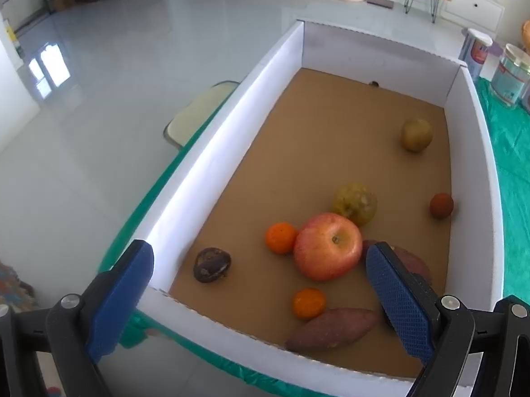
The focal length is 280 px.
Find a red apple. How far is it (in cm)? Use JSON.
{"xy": [327, 246], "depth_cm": 23.4}
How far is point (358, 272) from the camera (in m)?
0.263
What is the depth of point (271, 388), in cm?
20.4
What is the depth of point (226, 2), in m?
2.218
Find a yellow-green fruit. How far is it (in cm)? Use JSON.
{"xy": [355, 202], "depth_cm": 26.9}
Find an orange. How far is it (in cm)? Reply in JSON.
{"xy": [280, 238], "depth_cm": 27.2}
